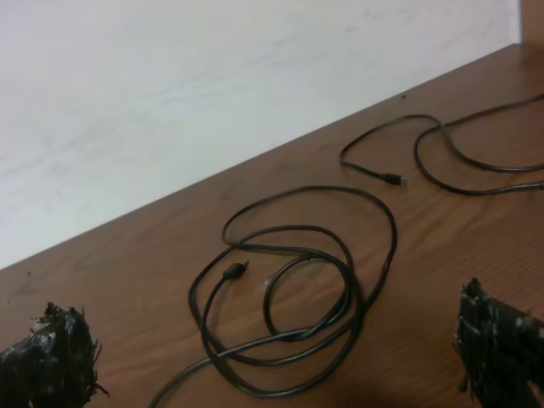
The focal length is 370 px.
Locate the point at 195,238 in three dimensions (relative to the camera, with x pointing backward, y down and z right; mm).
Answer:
(-478, 45, -100)

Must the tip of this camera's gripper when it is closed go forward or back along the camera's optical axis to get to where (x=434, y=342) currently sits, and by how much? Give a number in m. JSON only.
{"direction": "forward", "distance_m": 0.159}

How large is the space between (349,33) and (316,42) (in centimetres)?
5.4

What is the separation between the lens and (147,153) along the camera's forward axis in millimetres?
586

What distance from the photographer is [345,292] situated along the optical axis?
314 millimetres

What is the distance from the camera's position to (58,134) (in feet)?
1.788

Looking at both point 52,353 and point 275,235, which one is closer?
point 52,353

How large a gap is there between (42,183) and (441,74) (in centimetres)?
68.3

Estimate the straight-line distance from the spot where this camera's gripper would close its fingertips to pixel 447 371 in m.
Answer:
0.194

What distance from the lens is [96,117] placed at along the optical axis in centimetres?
54.6

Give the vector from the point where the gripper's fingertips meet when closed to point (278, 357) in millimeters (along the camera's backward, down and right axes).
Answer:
(-194, 86, 7)

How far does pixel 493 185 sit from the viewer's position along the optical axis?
36.4 centimetres

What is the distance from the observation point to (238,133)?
1.977 ft

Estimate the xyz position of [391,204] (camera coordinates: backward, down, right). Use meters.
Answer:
(-0.395, 0.001, 0.127)

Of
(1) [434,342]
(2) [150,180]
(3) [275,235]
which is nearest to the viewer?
(1) [434,342]

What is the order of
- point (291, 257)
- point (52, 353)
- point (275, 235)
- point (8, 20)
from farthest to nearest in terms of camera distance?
point (8, 20) → point (275, 235) → point (291, 257) → point (52, 353)

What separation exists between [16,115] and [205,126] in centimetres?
27.3

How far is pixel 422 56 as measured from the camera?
61.0 cm

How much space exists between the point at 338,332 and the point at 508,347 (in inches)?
8.79

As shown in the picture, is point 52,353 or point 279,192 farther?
point 279,192

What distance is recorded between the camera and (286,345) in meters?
0.296

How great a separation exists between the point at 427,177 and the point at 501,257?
0.140 meters

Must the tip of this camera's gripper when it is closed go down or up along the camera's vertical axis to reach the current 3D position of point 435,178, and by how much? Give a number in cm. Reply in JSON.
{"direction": "up", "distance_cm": 6.2}

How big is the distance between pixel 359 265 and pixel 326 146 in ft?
0.879

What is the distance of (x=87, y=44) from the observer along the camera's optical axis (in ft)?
1.650

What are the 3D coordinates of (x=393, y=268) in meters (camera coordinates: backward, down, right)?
(-0.323, 0.056, 0.106)
